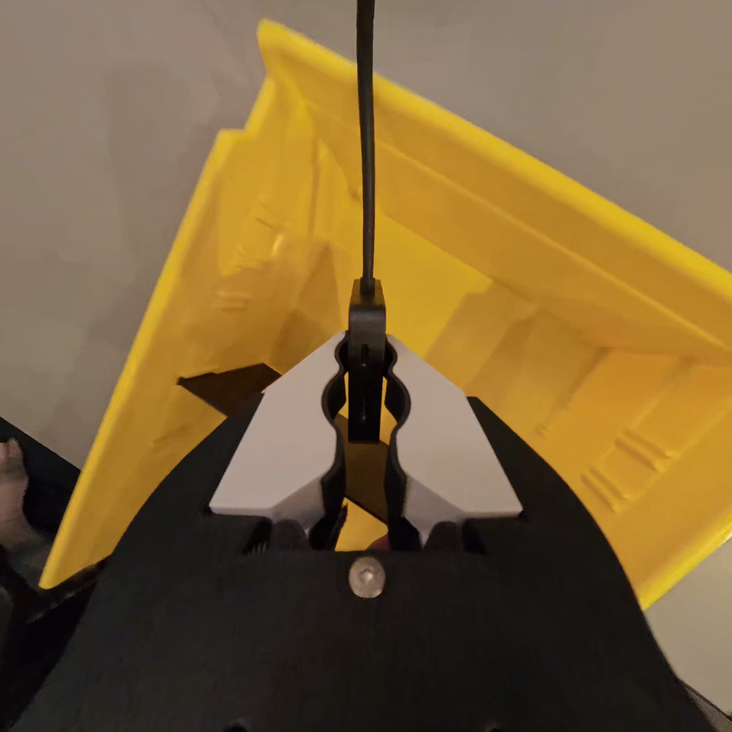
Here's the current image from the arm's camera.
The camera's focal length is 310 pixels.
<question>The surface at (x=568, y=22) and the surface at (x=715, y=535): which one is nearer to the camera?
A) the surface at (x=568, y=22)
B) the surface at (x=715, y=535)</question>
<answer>B</answer>
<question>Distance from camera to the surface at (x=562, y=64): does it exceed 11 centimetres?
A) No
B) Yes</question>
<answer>B</answer>
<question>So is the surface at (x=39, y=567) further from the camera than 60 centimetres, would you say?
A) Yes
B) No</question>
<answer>B</answer>
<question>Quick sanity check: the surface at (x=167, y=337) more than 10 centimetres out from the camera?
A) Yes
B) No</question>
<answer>A</answer>
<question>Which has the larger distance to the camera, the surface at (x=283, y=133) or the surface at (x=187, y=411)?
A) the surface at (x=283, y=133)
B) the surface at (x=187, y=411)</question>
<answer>B</answer>
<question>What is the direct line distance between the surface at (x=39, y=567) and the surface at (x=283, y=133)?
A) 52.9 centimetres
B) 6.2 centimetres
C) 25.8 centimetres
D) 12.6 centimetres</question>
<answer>A</answer>
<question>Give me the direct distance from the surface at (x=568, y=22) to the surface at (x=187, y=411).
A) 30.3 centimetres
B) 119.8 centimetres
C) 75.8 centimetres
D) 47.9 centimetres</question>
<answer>A</answer>
